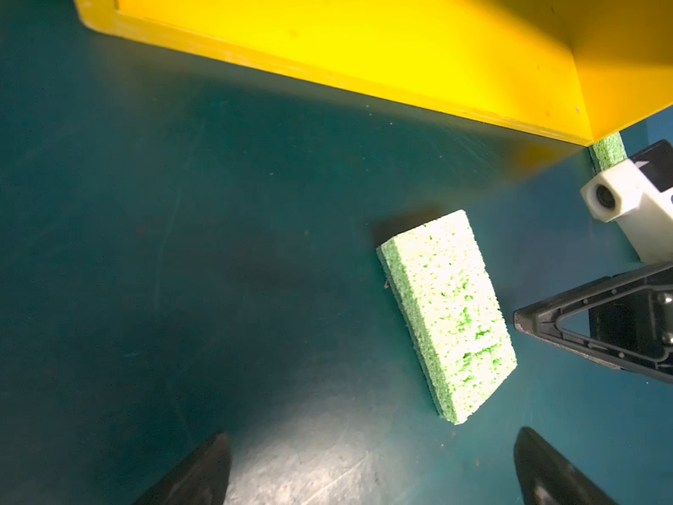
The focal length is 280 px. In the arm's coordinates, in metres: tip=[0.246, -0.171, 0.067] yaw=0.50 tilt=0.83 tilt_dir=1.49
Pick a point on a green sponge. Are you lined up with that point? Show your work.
Green sponge: at (433, 261)
Spot straight below the gripper: (309, 401)
Error right in the image: about 0.063 m
Error up in the image: about 0.070 m
Image right, in the arm's axes = (cos(yaw), sin(yaw)) = (cos(0.50), sin(0.50)) = (0.878, 0.479)
Image up, in the arm's axes = (-sin(yaw), cos(yaw)) = (-0.479, 0.878)
Move = error right * image right + error up * image up = 0.063 * (0.878, 0.479) + 0.070 * (-0.479, 0.878) = (0.022, 0.092) m
Target = tip + move = (0.246, -0.171) + (0.022, 0.092) = (0.268, -0.079) m
Distance to move = sqrt(0.022^2 + 0.092^2) = 0.095 m
Lined up (within 0.02 m)? 0.095 >= 0.02, so no
